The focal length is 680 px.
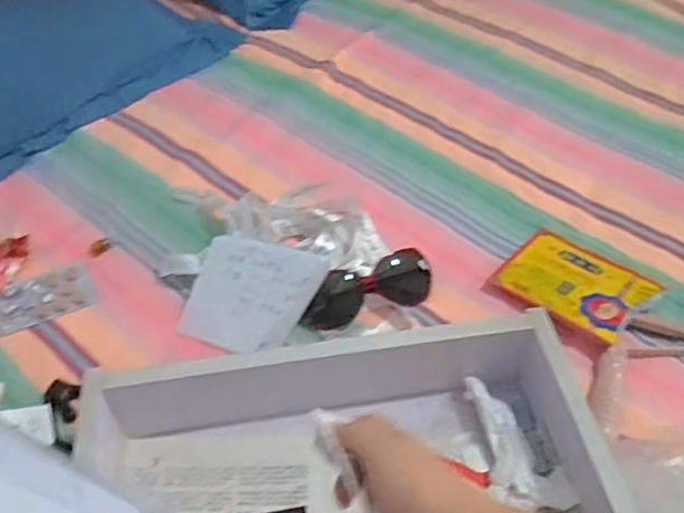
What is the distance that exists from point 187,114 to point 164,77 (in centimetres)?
11.0

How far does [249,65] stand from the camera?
0.963 metres

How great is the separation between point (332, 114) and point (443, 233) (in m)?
0.240

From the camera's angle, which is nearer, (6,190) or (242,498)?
(242,498)

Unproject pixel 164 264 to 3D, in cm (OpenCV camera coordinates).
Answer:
(-18.6, 0.9, 71.1)

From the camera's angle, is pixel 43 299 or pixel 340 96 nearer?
pixel 43 299

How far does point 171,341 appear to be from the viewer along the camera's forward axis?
65.8cm

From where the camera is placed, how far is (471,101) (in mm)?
919

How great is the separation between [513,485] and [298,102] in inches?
22.12

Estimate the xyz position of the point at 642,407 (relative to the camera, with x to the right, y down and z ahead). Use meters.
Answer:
(0.266, 0.134, 0.602)

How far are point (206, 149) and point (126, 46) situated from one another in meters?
0.247

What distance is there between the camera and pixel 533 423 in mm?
576

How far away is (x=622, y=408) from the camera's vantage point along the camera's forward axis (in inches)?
23.64

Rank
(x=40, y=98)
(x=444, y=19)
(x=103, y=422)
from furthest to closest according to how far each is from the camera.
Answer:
(x=444, y=19) → (x=40, y=98) → (x=103, y=422)

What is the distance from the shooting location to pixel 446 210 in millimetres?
777

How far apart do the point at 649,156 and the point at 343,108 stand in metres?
0.398

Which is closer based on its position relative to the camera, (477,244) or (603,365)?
(603,365)

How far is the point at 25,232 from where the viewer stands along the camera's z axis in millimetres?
751

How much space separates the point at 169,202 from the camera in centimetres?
78.1

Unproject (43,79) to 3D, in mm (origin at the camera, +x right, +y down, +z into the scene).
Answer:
(-386, -230, 884)

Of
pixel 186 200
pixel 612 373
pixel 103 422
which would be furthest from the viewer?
pixel 186 200

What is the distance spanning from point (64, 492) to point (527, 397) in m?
0.391

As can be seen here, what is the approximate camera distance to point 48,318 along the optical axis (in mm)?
687
